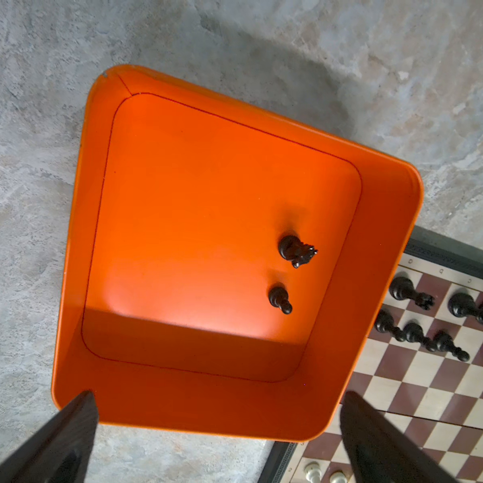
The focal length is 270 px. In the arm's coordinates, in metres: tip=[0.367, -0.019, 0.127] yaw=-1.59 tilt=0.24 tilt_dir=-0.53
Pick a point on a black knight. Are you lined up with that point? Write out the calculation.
Black knight: at (296, 250)
Going straight down, the gripper lands at: (196, 278)
Error right in the image ≈ 0.069 m
Error up in the image ≈ 0.023 m
Image right, in the arm's axes = (cos(yaw), sin(yaw)) = (cos(-1.59), sin(-1.59)) = (-0.019, -1.000)
Image up, in the arm's axes = (-sin(yaw), cos(yaw)) = (1.000, -0.019)
Move = error right × image right + error up × image up = 0.069 × (-0.019, -1.000) + 0.023 × (1.000, -0.019) = (0.022, -0.069) m
Target = tip + move = (0.367, -0.019) + (0.022, -0.069) = (0.389, -0.088) m
Distance to move = √(0.022² + (-0.069)²) = 0.072 m
Lined up (within 0.02 m)? 0.072 ≥ 0.02, so no
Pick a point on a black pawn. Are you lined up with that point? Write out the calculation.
Black pawn: at (279, 298)
Going straight down, the gripper lands at: (196, 278)
Error right in the image ≈ 0.063 m
Error up in the image ≈ -0.016 m
Image right, in the arm's axes = (cos(yaw), sin(yaw)) = (cos(-1.59), sin(-1.59)) = (-0.019, -1.000)
Image up, in the arm's axes = (-sin(yaw), cos(yaw)) = (1.000, -0.019)
Move = error right × image right + error up × image up = 0.063 × (-0.019, -1.000) + (-0.016) × (1.000, -0.019) = (-0.017, -0.063) m
Target = tip + move = (0.367, -0.019) + (-0.017, -0.063) = (0.350, -0.082) m
Distance to move = √((-0.017)² + (-0.063)²) = 0.065 m
Lined up (within 0.02 m)? 0.065 ≥ 0.02, so no
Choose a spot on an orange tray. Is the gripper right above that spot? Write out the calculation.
Orange tray: at (380, 250)
Going straight down, the gripper lands at: (196, 278)
Error right in the image ≈ 0.116 m
Error up in the image ≈ 0.027 m
Image right, in the arm's axes = (cos(yaw), sin(yaw)) = (cos(-1.59), sin(-1.59)) = (-0.019, -1.000)
Image up, in the arm's axes = (-sin(yaw), cos(yaw)) = (1.000, -0.019)
Move = error right × image right + error up × image up = 0.116 × (-0.019, -1.000) + 0.027 × (1.000, -0.019) = (0.025, -0.117) m
Target = tip + move = (0.367, -0.019) + (0.025, -0.117) = (0.392, -0.136) m
Distance to move = √(0.025² + (-0.117)²) = 0.120 m
Lined up (within 0.02 m)? 0.120 ≥ 0.02, so no
